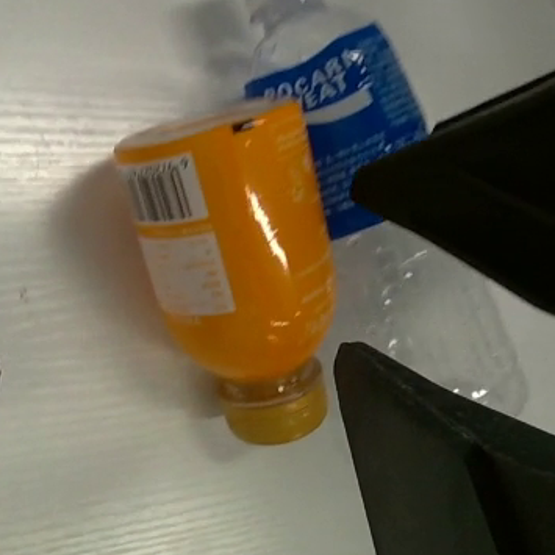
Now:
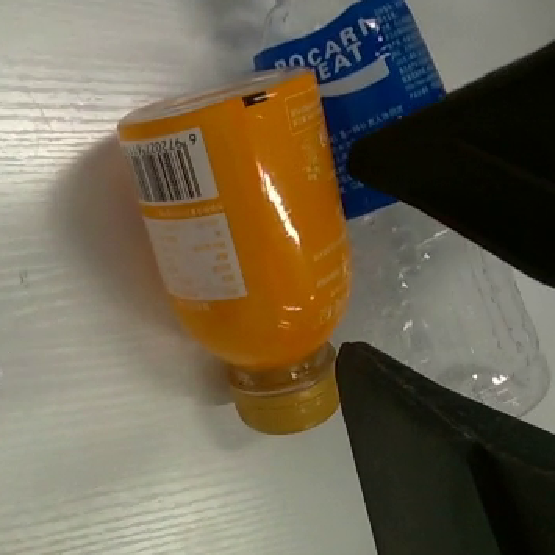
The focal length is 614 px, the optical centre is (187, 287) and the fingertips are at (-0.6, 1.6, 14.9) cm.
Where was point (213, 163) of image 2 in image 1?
[204, 186]
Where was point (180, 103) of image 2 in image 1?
[173, 129]
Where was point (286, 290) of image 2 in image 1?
[273, 305]
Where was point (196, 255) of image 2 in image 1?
[187, 272]
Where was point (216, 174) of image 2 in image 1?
[206, 196]
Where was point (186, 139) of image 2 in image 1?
[178, 163]
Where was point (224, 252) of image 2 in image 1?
[213, 269]
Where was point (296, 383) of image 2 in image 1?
[283, 396]
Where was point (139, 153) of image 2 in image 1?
[134, 176]
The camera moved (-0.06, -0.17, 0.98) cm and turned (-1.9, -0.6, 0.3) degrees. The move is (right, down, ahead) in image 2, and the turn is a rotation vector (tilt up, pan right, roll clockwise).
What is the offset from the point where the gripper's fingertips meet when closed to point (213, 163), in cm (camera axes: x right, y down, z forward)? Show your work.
Same point in image 1: (204, 186)
Lens distortion: small
Corrected for the turn = (204, 186) rotated by (1.9, 0.6, -0.3) degrees = (210, 165)
Disparity in x = 210 - 213 = -3 px, too small to triangulate
Estimated depth ≈ 17.0 cm
Right of the camera = (x - centre x) × depth / focal length = (213 - 187) × 17.0 / 614 = 0.7 cm
Down from the camera = (y - centre y) × depth / focal length = (163 - 287) × 17.0 / 614 = -3.4 cm
Offset = (right, down, depth) - fingertips = (0.7, -3.4, 17.0) - (-0.6, 1.6, 14.9) = (1.3, -5.0, 2.1) cm
Between the fingers? no
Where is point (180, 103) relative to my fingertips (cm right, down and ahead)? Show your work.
Same point in image 1: (173, 129)
Lens distortion: small
Corrected for the turn = (173, 129) rotated by (1.9, 0.6, -0.3) degrees = (178, 107)
Disparity in y = 107 - 103 = 4 px, too small to triangulate
Estimated depth ≈ 18.9 cm
Right of the camera = (x - centre x) × depth / focal length = (180 - 187) × 18.9 / 614 = -0.2 cm
Down from the camera = (y - centre y) × depth / focal length = (103 - 287) × 18.9 / 614 = -5.7 cm
Offset = (right, down, depth) - fingertips = (-0.2, -5.7, 18.9) - (-0.6, 1.6, 14.9) = (0.4, -7.3, 4.0) cm
Between the fingers? no
